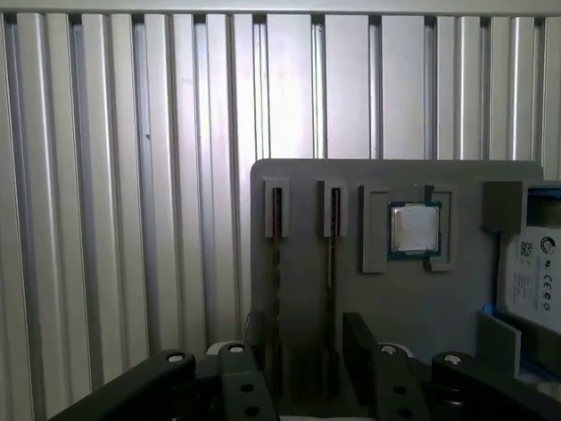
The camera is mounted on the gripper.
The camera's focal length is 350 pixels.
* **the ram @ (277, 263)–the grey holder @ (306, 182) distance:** 57 millimetres
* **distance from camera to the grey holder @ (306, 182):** 232 millimetres
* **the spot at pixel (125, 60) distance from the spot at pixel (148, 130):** 48 millimetres
